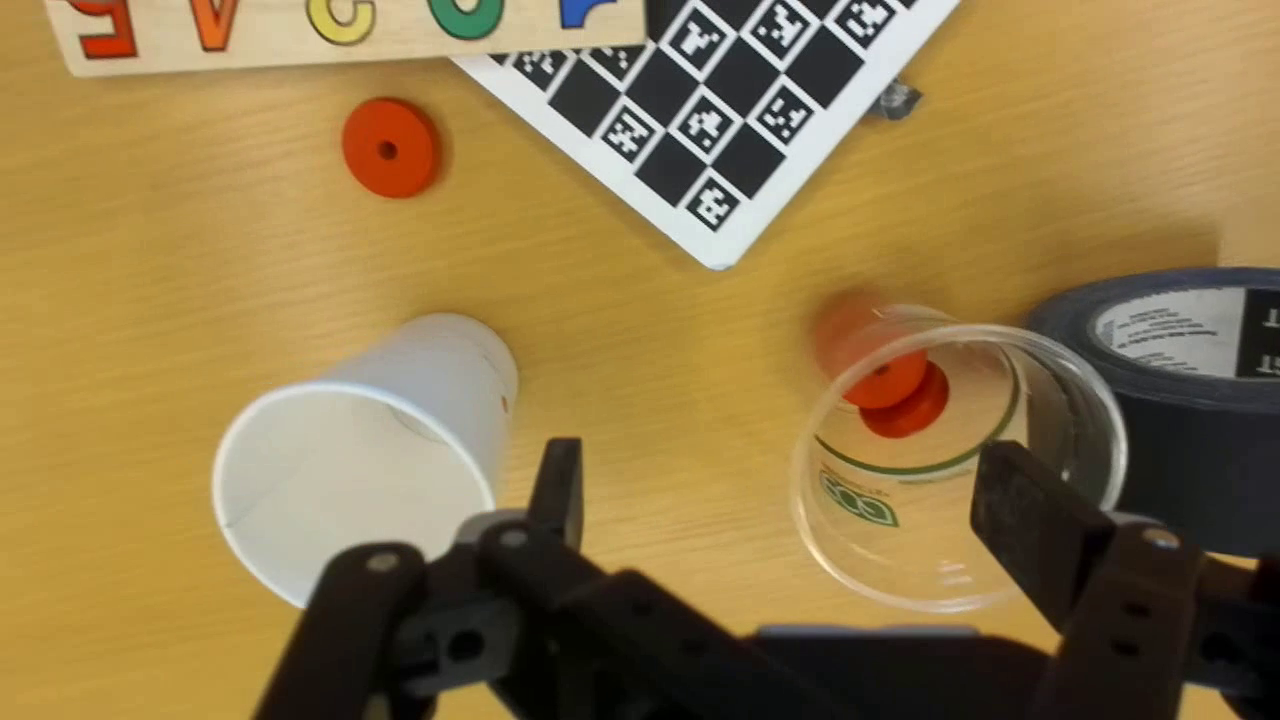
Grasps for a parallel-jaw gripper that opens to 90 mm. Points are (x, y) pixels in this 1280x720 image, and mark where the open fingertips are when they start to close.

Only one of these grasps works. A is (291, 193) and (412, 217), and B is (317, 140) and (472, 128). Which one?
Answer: B

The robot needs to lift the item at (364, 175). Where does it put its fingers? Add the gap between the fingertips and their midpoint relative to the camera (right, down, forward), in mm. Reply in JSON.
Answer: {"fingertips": [[299, 166], [499, 138]], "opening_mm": 81, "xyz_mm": [-96, -83, 286]}

